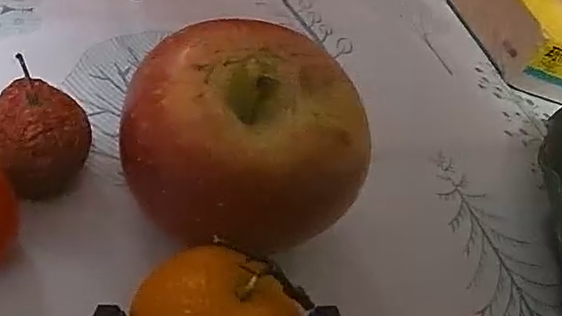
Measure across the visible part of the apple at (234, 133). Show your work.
Real span ≈ 6.1 cm
Edges: (122, 118), (370, 152)
Apparent span = √((370 - 122)² + (152 - 118)²) = 250 px
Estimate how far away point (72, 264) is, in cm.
14.2
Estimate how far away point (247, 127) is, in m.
0.122
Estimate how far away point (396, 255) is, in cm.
18.4
